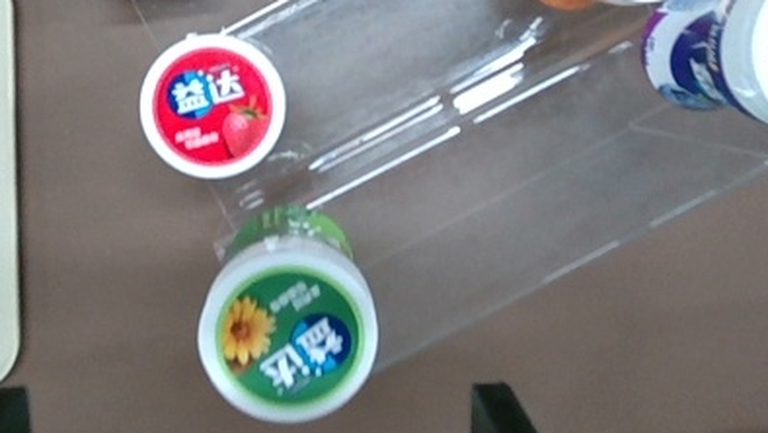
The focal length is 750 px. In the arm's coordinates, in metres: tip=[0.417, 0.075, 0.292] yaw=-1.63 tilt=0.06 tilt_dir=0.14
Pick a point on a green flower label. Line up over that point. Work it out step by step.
Green flower label: at (289, 328)
Going straight down, the gripper lands at: (277, 295)
Gap right in the image ≈ 0.004 m
Gap up in the image ≈ -0.011 m
Image right, in the arm's axes = (cos(yaw), sin(yaw)) = (cos(-1.63), sin(-1.63)) = (-0.059, -0.998)
Image up, in the arm's axes = (-sin(yaw), cos(yaw)) = (0.998, -0.059)
Move = gap right × image right + gap up × image up = 0.004 × (-0.059, -0.998) + (-0.011) × (0.998, -0.059) = (-0.011, -0.003) m
New position = tip + move = (0.417, 0.075) + (-0.011, -0.003) = (0.406, 0.072) m
Distance to move = √((-0.011)² + (-0.003)²) = 0.011 m
Lined up before the move (within 0.02 m)? 0.011 < 0.02, so yes
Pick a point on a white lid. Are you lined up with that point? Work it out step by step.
White lid: at (203, 143)
Going straight down, the gripper lands at: (277, 295)
Gap right in the image ≈ -0.029 m
Gap up in the image ≈ 0.041 m
Image right, in the arm's axes = (cos(yaw), sin(yaw)) = (cos(-1.63), sin(-1.63)) = (-0.059, -0.998)
Image up, in the arm's axes = (-sin(yaw), cos(yaw)) = (0.998, -0.059)
Move = gap right × image right + gap up × image up = -0.029 × (-0.059, -0.998) + 0.041 × (0.998, -0.059) = (0.043, 0.027) m
New position = tip + move = (0.417, 0.075) + (0.043, 0.027) = (0.460, 0.102) m
Distance to move = √(0.043² + 0.027²) = 0.051 m
Lined up (within 0.02 m)? 0.051 ≥ 0.02, so no
